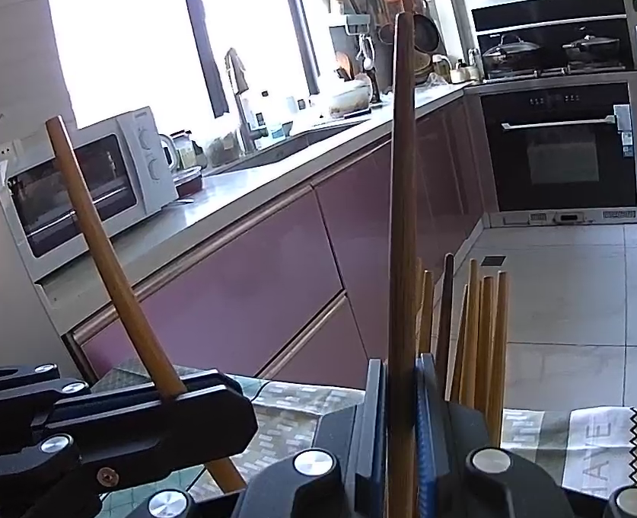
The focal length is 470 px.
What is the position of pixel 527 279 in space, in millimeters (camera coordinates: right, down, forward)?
(900, 89, 1884)

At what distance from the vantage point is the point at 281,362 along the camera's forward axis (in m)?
1.079

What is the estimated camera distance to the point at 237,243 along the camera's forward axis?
3.221ft

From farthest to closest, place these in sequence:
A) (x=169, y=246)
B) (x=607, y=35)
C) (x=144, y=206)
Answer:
(x=607, y=35) > (x=144, y=206) > (x=169, y=246)

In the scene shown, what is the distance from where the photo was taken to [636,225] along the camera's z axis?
195.4cm

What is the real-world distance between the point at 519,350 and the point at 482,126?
1.237m

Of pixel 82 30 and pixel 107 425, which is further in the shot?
pixel 82 30

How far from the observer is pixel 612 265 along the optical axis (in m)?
1.741

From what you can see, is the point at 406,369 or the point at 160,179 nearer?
the point at 406,369

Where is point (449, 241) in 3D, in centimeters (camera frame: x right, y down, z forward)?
(58.0, -7.6, 202.2)

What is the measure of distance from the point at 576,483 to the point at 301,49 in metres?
2.411

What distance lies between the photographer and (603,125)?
1.865 metres

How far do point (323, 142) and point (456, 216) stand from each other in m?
0.967

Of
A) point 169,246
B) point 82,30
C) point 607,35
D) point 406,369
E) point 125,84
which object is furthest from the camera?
point 607,35

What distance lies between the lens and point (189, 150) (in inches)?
59.85

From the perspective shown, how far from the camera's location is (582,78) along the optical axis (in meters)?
1.829

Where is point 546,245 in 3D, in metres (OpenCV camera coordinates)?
(1.103, -0.066, 2.079)

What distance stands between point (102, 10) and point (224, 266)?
1.128 metres

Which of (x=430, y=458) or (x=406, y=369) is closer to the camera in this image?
(x=430, y=458)

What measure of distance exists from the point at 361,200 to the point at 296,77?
1190 millimetres

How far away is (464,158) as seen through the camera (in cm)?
222.3

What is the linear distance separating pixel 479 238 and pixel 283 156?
4.210 feet

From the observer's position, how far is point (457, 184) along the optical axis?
210.7 centimetres
